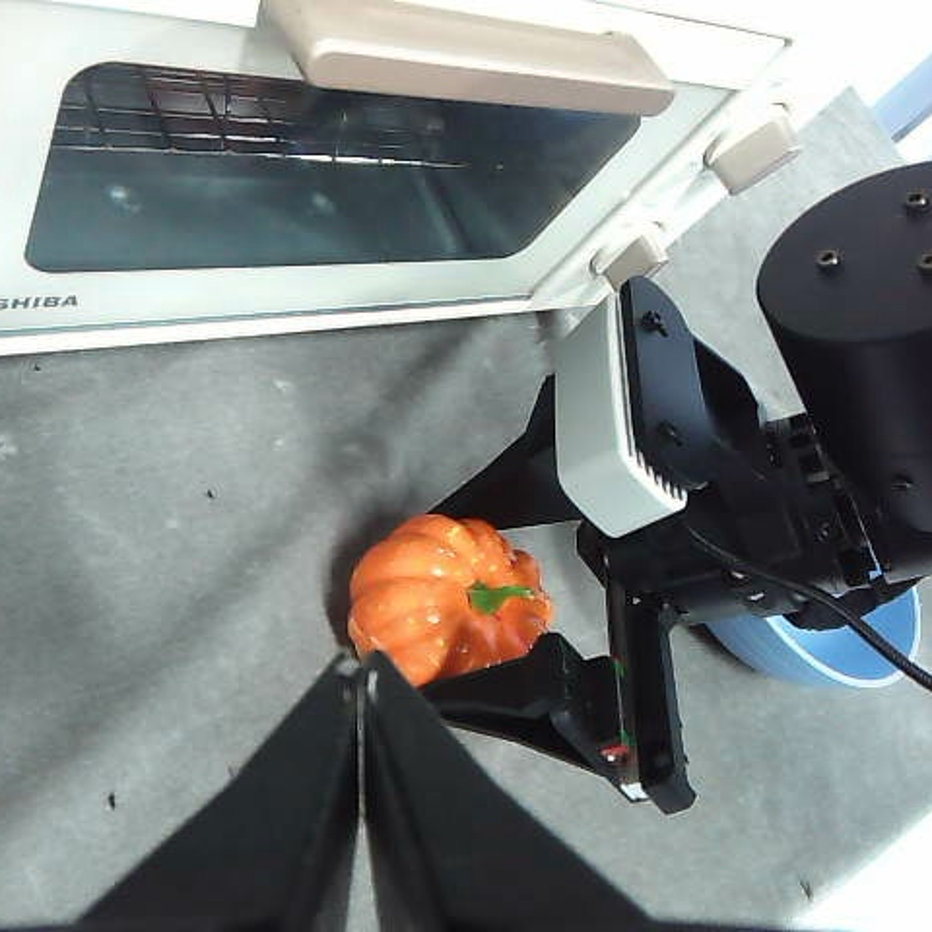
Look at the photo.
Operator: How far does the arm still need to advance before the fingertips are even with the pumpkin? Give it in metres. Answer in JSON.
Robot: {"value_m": 0.174}
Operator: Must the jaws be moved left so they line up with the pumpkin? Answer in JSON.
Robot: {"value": false}
